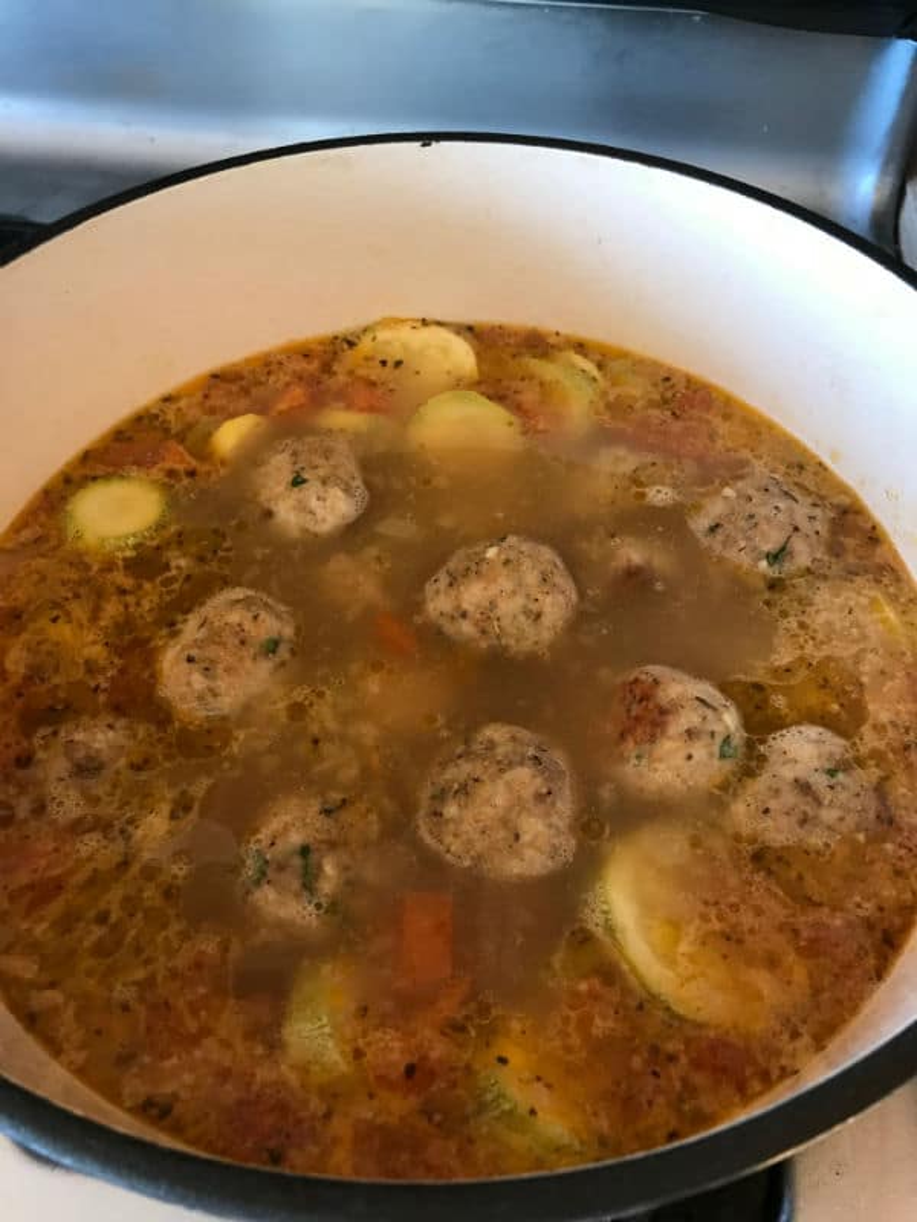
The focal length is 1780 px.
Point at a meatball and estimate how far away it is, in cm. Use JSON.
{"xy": [500, 805], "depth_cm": 44.1}
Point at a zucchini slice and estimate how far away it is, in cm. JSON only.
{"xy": [694, 929], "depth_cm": 43.4}
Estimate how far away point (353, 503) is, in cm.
52.5
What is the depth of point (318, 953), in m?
0.430
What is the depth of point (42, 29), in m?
0.545
